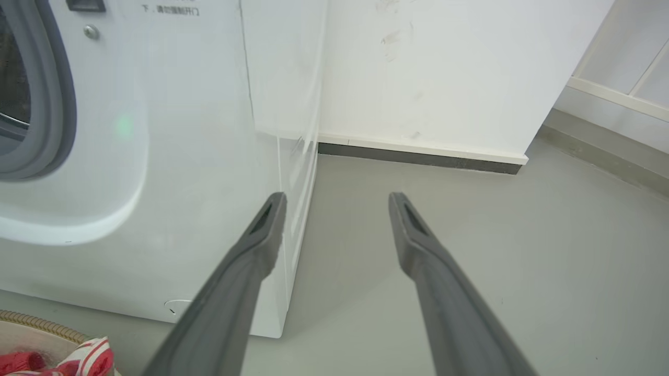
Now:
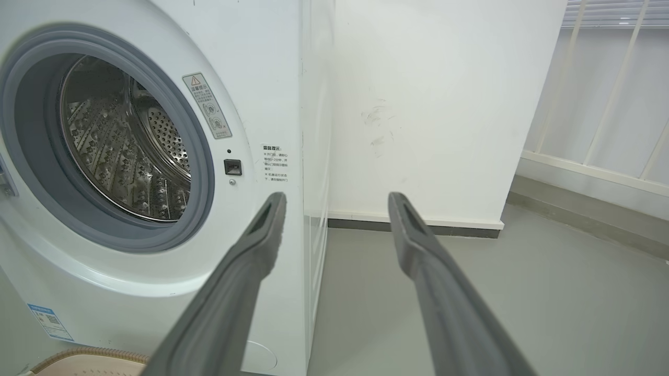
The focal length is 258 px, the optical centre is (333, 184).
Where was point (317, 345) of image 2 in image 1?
[298, 295]
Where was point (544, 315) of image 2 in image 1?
[567, 268]
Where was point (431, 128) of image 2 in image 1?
[467, 21]
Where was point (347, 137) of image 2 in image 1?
[349, 28]
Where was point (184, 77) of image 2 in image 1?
out of view
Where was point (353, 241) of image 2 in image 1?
[347, 170]
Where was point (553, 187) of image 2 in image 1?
[582, 120]
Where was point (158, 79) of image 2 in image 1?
out of view
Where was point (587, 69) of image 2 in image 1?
out of view
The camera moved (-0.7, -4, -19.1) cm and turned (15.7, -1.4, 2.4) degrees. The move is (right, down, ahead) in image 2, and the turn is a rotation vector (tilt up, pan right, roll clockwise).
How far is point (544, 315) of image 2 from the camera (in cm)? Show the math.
Match in image 1: (567, 268)
Lens distortion: too large to triangulate
Depth by eye ≈ 70.1 cm
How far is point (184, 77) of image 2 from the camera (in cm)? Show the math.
Match in image 1: out of view, so can't triangulate
Depth by eye ≈ 31.1 cm
